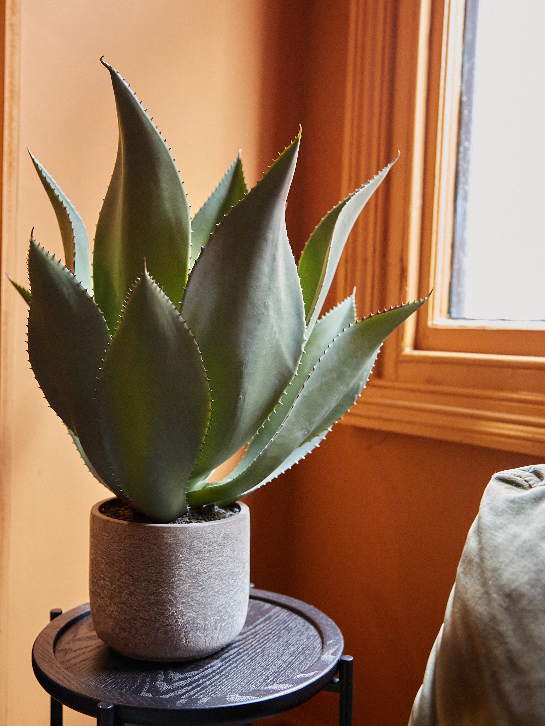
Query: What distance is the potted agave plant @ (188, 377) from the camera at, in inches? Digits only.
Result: 40.2
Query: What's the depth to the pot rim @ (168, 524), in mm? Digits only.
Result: 1097
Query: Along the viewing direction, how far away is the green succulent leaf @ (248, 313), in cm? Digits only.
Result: 104.9
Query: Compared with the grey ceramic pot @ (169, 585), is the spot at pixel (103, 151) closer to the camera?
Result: No
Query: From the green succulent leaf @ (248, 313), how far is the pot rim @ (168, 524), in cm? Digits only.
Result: 25.2
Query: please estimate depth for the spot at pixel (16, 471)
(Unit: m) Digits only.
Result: 1.410
